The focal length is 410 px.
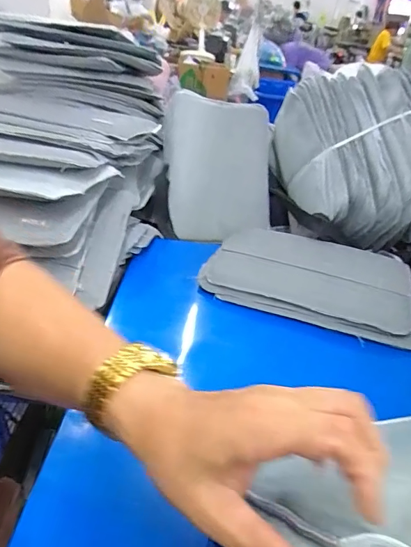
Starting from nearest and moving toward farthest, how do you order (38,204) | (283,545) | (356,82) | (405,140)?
(283,545) < (38,204) < (405,140) < (356,82)

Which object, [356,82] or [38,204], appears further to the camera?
[356,82]

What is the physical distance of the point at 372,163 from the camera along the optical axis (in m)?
0.826

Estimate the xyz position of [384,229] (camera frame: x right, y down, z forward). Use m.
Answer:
(0.370, -0.092, 0.816)

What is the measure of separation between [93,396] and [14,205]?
0.433 m

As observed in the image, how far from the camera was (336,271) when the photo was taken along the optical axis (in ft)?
2.359

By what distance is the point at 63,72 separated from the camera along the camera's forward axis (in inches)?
39.54

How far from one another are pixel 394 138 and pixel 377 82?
0.155 metres

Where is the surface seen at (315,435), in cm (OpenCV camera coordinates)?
(5.3, 7.7, 18.8)

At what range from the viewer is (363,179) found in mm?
829

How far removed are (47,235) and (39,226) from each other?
0.026 m

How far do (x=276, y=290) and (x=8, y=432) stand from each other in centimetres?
77.3

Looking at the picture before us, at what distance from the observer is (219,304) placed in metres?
0.705

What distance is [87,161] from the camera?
25.12 inches

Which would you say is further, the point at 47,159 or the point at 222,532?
the point at 47,159

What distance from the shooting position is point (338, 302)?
66.1 cm

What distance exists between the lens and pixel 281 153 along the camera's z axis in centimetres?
102.6

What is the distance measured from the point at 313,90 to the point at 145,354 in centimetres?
81.8

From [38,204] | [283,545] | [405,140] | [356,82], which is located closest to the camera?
[283,545]

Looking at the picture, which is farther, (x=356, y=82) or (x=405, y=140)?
(x=356, y=82)

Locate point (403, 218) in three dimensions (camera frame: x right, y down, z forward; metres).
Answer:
(0.397, -0.111, 0.786)

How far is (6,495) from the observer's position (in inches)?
19.22
